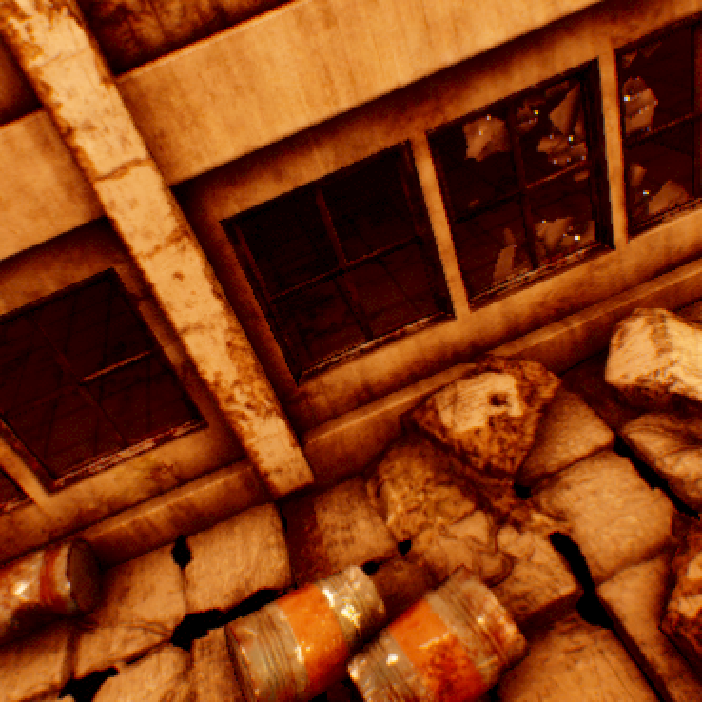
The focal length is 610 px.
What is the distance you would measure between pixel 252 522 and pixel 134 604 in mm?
1068

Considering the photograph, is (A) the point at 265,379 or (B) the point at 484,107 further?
(A) the point at 265,379

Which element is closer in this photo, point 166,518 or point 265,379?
point 265,379

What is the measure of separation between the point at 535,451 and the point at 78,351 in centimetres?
535

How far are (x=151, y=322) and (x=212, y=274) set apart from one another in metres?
0.64

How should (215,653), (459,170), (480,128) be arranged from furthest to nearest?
(480,128) > (459,170) > (215,653)

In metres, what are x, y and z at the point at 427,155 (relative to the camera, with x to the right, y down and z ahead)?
(0.50, -1.35, 4.08)

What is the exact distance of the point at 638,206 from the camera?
6.12 meters

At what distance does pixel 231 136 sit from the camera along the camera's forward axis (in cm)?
349

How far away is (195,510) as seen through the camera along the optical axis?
512 centimetres

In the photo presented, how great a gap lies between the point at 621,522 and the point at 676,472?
0.49 metres

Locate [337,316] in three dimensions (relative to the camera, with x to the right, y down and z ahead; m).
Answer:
(-0.16, -0.38, 6.21)

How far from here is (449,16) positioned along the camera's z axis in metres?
3.48

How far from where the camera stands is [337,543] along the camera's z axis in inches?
195

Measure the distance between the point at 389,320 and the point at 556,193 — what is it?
8.21 feet

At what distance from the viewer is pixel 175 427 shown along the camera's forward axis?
4842 millimetres

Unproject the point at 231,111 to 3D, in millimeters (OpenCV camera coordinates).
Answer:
(-712, -1421, 3407)

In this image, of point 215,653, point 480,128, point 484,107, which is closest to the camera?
point 484,107

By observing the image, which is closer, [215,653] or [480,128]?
[215,653]

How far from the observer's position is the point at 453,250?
4.58 metres

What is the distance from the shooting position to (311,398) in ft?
16.3

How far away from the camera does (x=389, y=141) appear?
3943mm

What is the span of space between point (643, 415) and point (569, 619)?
1.57 m
